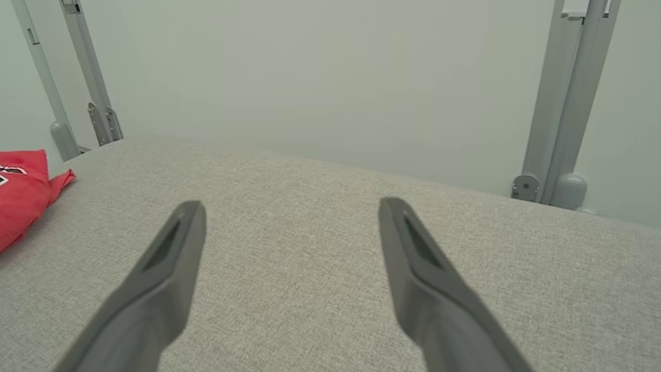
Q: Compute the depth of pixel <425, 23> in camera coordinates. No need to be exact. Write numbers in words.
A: six hundred fifty-five millimetres
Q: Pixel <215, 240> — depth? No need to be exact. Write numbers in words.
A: three hundred sixty-five millimetres
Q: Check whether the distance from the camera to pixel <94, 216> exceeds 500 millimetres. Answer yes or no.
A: no
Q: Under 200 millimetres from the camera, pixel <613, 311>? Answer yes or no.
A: no
